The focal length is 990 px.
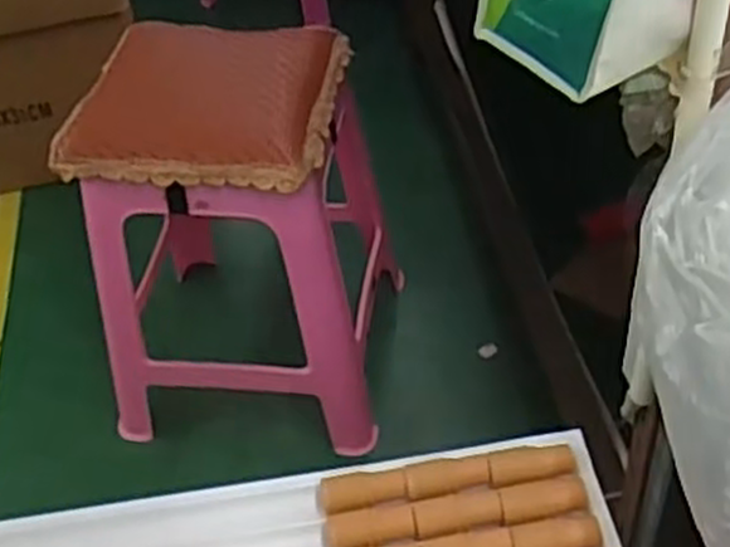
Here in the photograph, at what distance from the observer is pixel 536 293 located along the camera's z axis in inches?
55.00

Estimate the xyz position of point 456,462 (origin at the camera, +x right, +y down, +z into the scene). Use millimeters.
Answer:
(62, 128, 674)

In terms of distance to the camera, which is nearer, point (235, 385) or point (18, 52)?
point (235, 385)

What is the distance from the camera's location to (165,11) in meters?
2.486

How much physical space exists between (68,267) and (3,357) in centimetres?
19.5

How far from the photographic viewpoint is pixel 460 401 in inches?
56.29

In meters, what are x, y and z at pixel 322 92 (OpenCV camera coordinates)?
(-0.049, -0.210, 1.146)

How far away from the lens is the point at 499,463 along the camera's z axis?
0.671 metres

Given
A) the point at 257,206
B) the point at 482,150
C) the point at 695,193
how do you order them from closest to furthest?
1. the point at 695,193
2. the point at 257,206
3. the point at 482,150

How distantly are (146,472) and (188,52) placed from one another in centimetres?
57.3

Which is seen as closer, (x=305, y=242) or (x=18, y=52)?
(x=305, y=242)

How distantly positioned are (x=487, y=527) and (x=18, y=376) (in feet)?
3.396

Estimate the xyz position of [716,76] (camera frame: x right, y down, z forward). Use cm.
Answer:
(22.9, -12.9, 63.7)

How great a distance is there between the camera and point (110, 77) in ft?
3.943

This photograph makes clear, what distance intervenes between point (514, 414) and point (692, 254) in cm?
79.3

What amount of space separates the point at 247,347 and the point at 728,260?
3.780ft

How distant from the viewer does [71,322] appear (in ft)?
5.097

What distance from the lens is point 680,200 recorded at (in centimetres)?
55.2

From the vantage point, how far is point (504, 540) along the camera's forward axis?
0.632m

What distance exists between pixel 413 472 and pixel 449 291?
2.971 ft

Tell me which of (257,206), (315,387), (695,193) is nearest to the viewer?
(695,193)

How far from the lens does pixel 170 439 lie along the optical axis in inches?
54.51

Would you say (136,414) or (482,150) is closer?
(136,414)
